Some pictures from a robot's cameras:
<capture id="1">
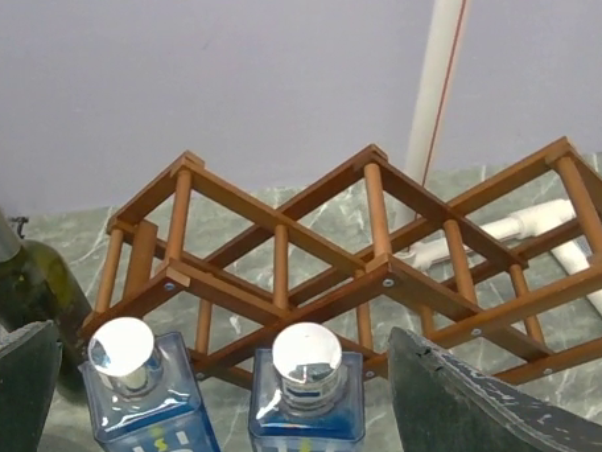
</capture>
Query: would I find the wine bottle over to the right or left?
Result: left
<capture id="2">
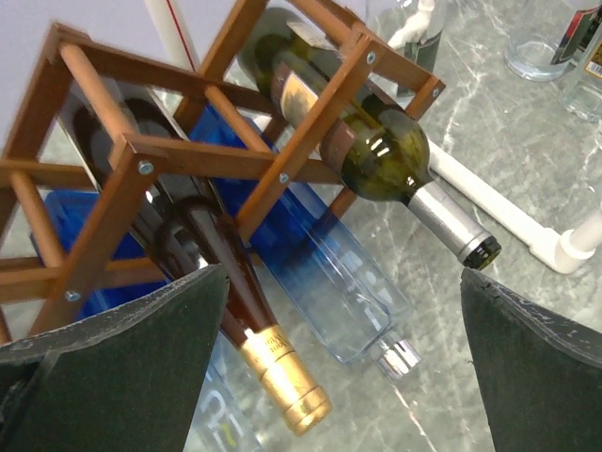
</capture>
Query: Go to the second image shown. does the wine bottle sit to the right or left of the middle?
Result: left
